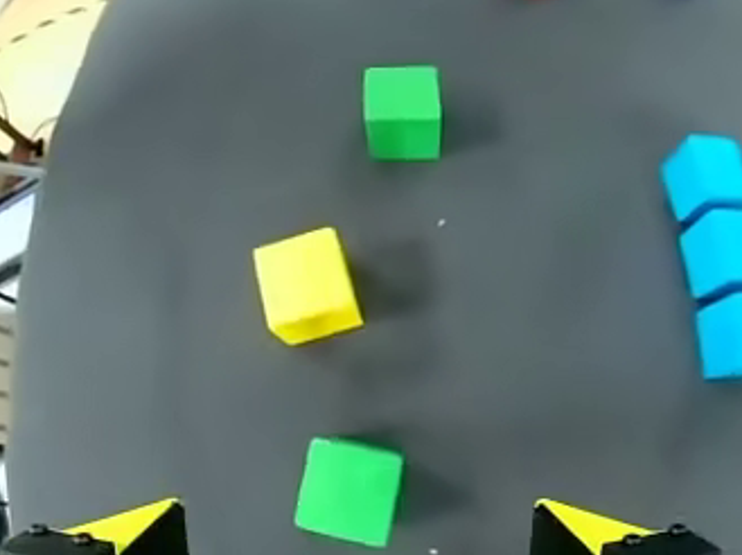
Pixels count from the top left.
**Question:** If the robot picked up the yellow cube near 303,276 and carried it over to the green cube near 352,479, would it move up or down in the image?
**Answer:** down

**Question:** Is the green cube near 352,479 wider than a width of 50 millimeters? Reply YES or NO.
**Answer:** NO

